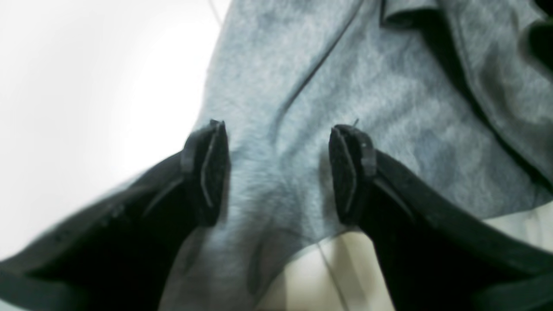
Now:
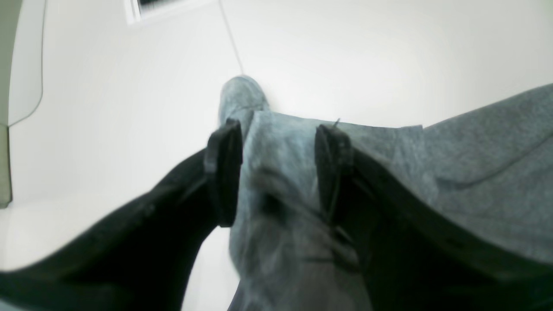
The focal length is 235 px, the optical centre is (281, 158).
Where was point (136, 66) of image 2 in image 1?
out of view
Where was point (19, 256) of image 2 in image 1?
out of view
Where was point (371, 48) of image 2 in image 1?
out of view
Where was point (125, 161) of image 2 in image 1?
out of view
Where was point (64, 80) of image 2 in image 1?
out of view
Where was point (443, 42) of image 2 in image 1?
out of view
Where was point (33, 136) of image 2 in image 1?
out of view
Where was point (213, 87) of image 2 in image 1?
out of view
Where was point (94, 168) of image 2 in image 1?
out of view
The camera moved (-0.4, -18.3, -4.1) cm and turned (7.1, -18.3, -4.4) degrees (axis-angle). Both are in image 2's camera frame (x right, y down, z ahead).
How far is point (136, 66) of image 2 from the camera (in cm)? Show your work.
Same point in image 1: out of view, so can't triangulate
Depth ≈ 31.0 cm
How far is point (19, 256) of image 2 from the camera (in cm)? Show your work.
Same point in image 1: out of view, so can't triangulate
Depth ≈ 25.9 cm
